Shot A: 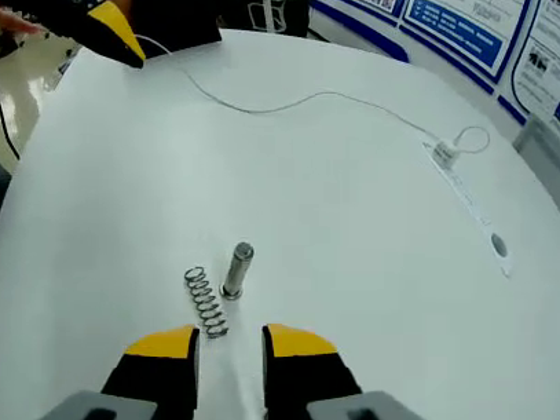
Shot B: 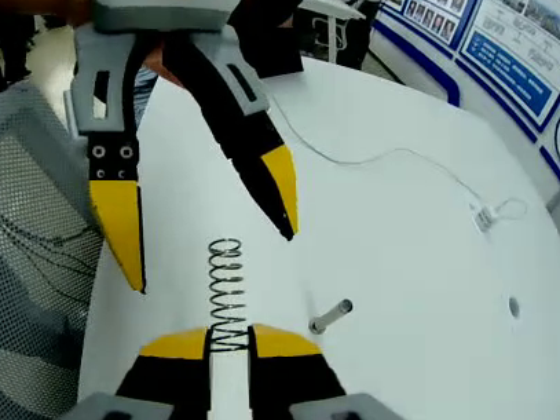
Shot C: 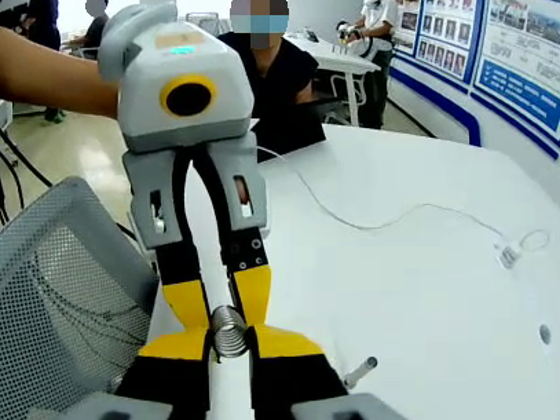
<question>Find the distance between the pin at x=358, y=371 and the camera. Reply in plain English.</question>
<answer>In this image, the depth of the pin at x=358, y=371 is roughly 9 in.</answer>
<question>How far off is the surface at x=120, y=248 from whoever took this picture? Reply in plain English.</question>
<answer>The range from the camera to the surface at x=120, y=248 is 11 in.</answer>
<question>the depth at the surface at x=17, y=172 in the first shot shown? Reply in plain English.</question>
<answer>From the look of it, the surface at x=17, y=172 in the first shot shown is 8 in from the camera.</answer>
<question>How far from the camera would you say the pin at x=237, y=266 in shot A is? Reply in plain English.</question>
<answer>The depth of the pin at x=237, y=266 in shot A is 7 in.</answer>
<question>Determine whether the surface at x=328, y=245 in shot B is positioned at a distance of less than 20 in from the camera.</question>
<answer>yes</answer>
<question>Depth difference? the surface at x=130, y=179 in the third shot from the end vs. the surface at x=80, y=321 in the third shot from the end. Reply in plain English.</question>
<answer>The surface at x=130, y=179 in the third shot from the end sits deeper in the scene than the surface at x=80, y=321 in the third shot from the end, by 4 in.</answer>
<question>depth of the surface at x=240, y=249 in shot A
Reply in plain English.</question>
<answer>Along the camera's viewing axis, the surface at x=240, y=249 in shot A is 6 in out.</answer>
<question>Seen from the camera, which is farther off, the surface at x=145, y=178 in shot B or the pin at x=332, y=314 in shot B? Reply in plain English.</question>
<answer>Comparing the pin at x=332, y=314 in shot B and the surface at x=145, y=178 in shot B, the more distant object is the surface at x=145, y=178 in shot B.</answer>
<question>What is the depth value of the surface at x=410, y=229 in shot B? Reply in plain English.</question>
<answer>The camera is separated from the surface at x=410, y=229 in shot B by 15 in.</answer>
